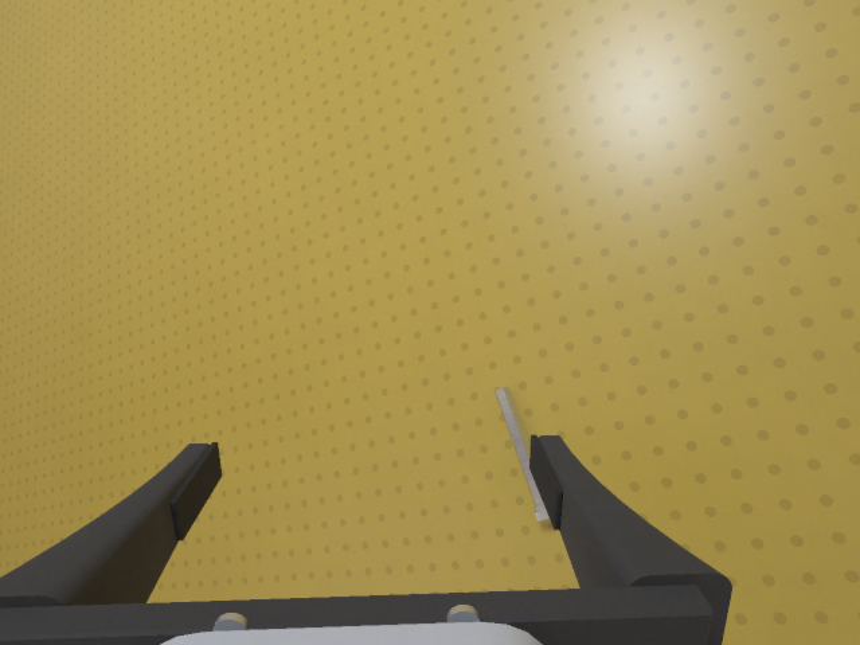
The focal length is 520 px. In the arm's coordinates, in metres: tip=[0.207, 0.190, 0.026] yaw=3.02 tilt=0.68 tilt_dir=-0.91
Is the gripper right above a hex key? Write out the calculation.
Hex key: at (520, 448)
Going straight down, the gripper lands at: (486, 440)
Error right in the image: about 0.016 m
Error up in the image: about -0.002 m
Image right, in the arm's axes = (cos(yaw), sin(yaw)) = (cos(3.02), sin(3.02)) = (-0.993, 0.121)
Image up, in the arm's axes = (-sin(yaw), cos(yaw)) = (-0.121, -0.993)
Move = error right * image right + error up * image up = 0.016 * (-0.993, 0.121) + (-0.002) * (-0.121, -0.993) = (-0.016, 0.004) m
Goal = tip + move = (0.207, 0.190) + (-0.016, 0.004) = (0.191, 0.194) m
Distance to move = sqrt((-0.016)^2 + 0.004^2) = 0.016 m
Lined up (within 0.02 m)? 0.016 < 0.02, so yes
